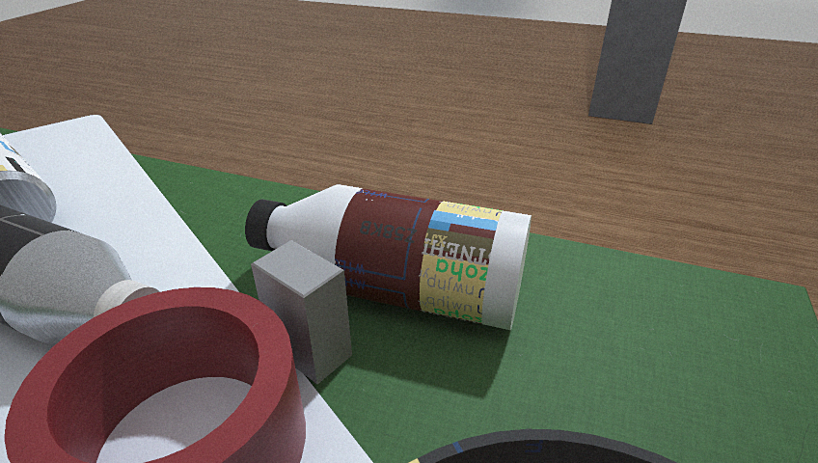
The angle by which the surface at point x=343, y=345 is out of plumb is 0 deg.
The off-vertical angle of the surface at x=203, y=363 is 0 deg.
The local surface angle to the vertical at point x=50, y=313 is 16 deg.
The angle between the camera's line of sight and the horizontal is 35 deg.
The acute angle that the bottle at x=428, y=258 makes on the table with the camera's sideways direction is 17 deg.
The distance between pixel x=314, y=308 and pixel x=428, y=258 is 0.06 m.
